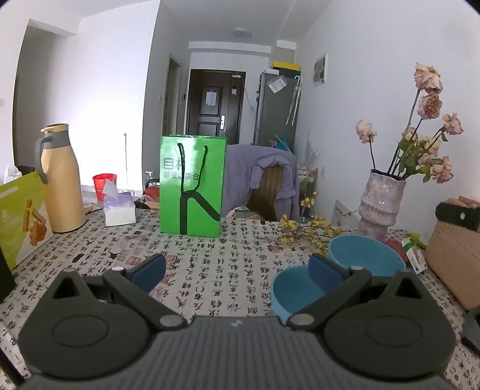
[request] Thinking about their actual sizes, which is smaller, the tissue box near (119, 209) or the green paper bag near (192, 161)?
(A) the tissue box
(B) the green paper bag
[reply] A
[request] Against the large bowl near (349, 251), is the tissue box near (119, 209) positioned right or left in this shot?
(A) left
(B) right
[reply] A
[request] The tissue box near (119, 209) stays where it is. Does the green paper bag near (192, 161) need to be moved left or right to reach it?
(A) left
(B) right
[reply] A
[request] Starting at the large bowl near (349, 251) in the picture, would you move down or up to reach the green paper bag near (192, 161)?
(A) down
(B) up
[reply] B
[request] For the large bowl near (349, 251) to reach the tissue box near (119, 209), which depth direction relative to the camera is needed: farther or closer?
(A) closer
(B) farther
[reply] B
